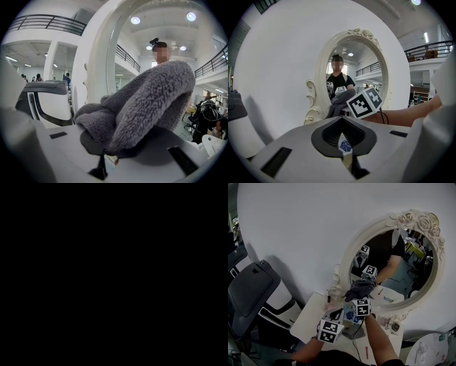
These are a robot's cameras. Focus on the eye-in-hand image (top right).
Q: closest to cam between the cloth at pixel <336, 106> and the spot at <352, 121>?
A: the spot at <352, 121>
Q: What distance separates the spot at <368, 96> from the camera?
A: 13.0 centimeters
Q: Tell me which of the spot at <300, 78> and the spot at <354, 122> is more distant from the lens.
A: the spot at <300, 78>
Q: Of the spot at <367, 112> and the spot at <317, 84>, which lies nearer to the camera?
A: the spot at <367, 112>
Q: I need the actual distance from the spot at <300, 78> to the cloth at pixel <336, 106>, not the on-screen one.
A: 19.9 centimeters
Q: Depth estimate for the spot at <336, 41>, please.
A: 21.8 centimeters
Q: Measure the spot at <368, 96> to the spot at <352, 121>, straight line.
A: 7.8 centimeters
